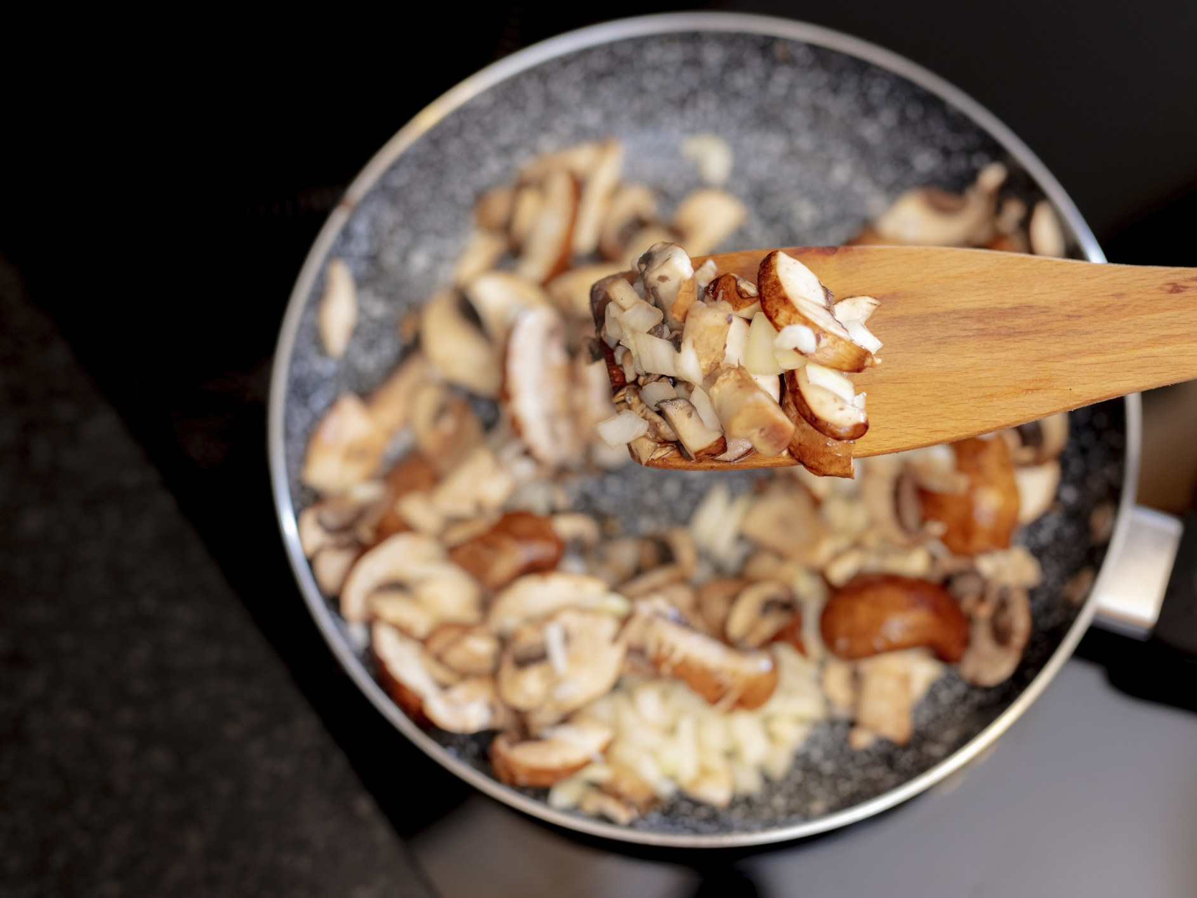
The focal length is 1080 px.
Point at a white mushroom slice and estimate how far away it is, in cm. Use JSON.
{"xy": [540, 386], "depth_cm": 34.1}
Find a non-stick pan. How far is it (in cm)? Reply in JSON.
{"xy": [795, 195], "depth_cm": 37.5}
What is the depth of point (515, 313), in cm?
34.5
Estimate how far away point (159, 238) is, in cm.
36.5
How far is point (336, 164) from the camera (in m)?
0.370
